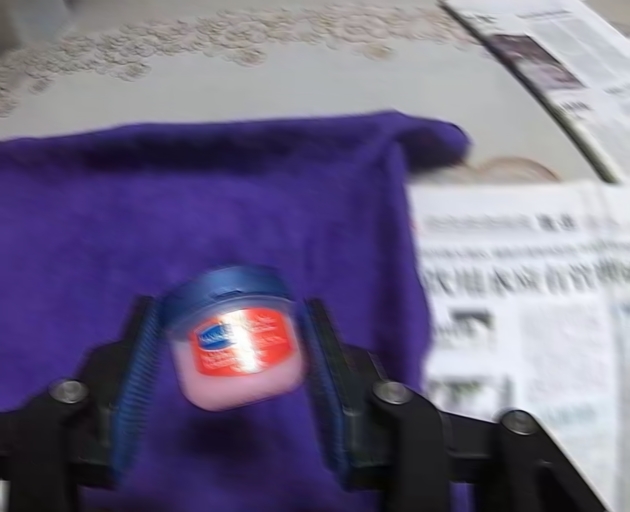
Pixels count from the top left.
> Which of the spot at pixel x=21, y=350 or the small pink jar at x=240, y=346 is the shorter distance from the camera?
the small pink jar at x=240, y=346
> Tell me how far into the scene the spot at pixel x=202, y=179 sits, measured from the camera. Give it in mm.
around 260 millimeters
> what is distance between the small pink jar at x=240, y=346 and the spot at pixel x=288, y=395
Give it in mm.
around 96 millimeters
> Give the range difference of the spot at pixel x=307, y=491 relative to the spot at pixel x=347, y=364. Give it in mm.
around 76 millimeters
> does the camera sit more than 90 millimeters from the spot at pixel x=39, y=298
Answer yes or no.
yes
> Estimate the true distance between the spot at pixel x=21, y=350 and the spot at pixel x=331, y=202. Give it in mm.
around 198 millimeters
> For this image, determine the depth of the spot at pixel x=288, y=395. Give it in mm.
around 192 millimeters
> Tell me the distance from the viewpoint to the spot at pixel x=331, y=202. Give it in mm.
around 238 millimeters
